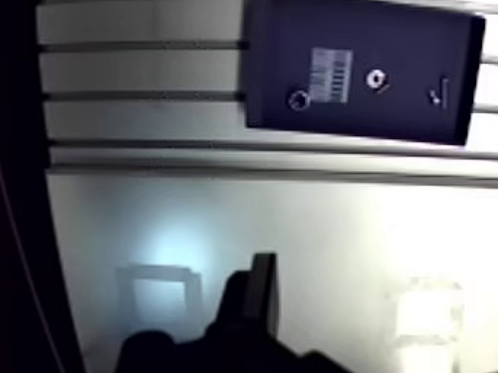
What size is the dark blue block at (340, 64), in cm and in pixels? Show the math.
True size ≈ 21.5 cm
Edge pixels: (244, 56), (477, 77)
Apparent size = √((477 − 244)² + (77 − 56)²) = 234 px
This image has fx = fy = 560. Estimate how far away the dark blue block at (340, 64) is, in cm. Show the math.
Depth = focal length × true size / apparent size = 560 × 21.5 / 234 = 51.5 cm
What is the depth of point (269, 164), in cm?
55.3
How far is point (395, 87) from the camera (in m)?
0.516
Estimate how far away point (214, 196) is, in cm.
55.4
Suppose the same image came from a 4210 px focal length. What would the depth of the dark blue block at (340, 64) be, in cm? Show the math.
Depth = focal length × true size / apparent size = 4210 × 21.5 / 234 = 386.8 cm
